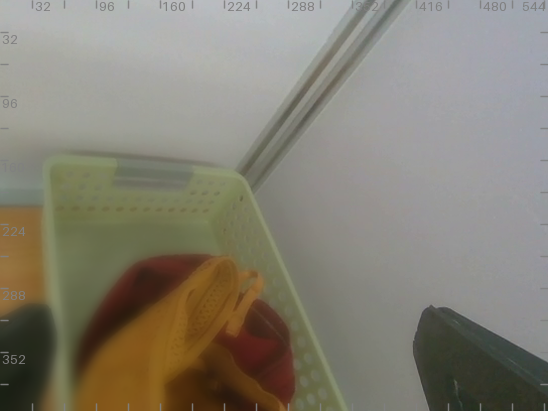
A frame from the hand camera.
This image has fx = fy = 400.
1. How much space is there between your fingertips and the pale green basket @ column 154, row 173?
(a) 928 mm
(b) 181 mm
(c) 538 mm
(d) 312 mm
(d) 312 mm
